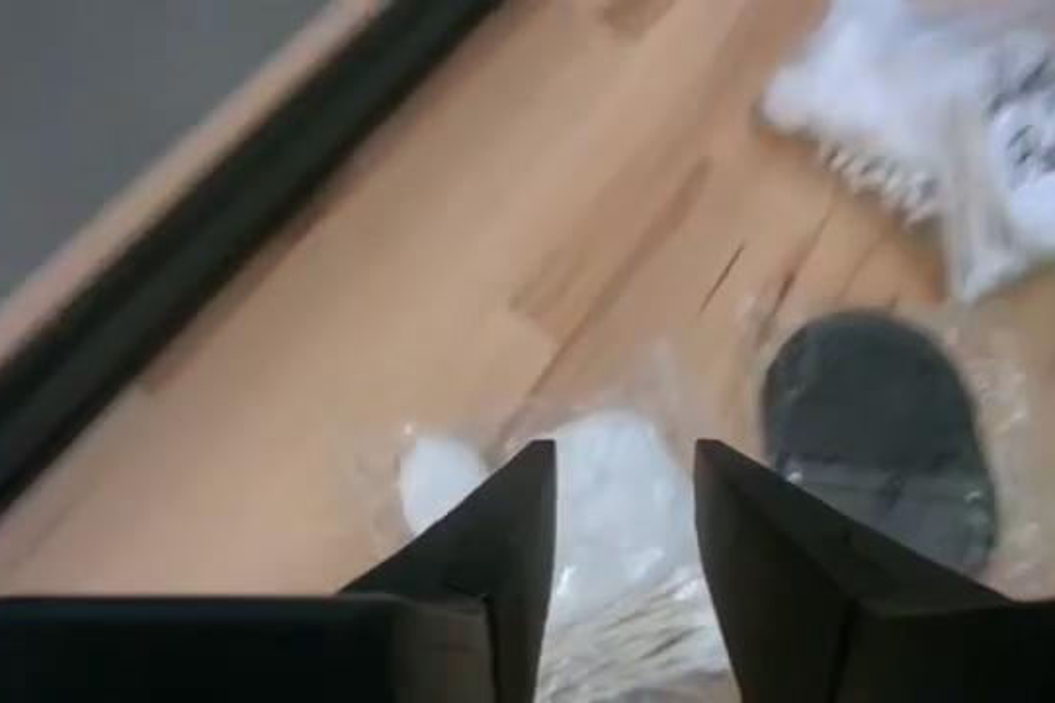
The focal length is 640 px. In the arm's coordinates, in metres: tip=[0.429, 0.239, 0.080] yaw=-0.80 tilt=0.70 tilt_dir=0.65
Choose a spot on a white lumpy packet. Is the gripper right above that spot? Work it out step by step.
White lumpy packet: at (602, 487)
Going straight down, the gripper lands at: (593, 507)
Gap right in the picture ≈ 0.002 m
Gap up in the picture ≈ 0.005 m
Picture right, in the arm's axes = (cos(yaw), sin(yaw)) = (cos(-0.80), sin(-0.80)) = (0.697, -0.717)
Picture up, in the arm's axes = (-sin(yaw), cos(yaw)) = (0.717, 0.697)
Move = gap right × picture right + gap up × picture up = 0.002 × (0.697, -0.717) + 0.005 × (0.717, 0.697) = (0.005, 0.002) m
Target = tip + move = (0.429, 0.239) + (0.005, 0.002) = (0.434, 0.241) m
Length of the move = √(0.005² + 0.002²) = 0.005 m
Lined up (within 0.02 m)? 0.005 < 0.02, so yes
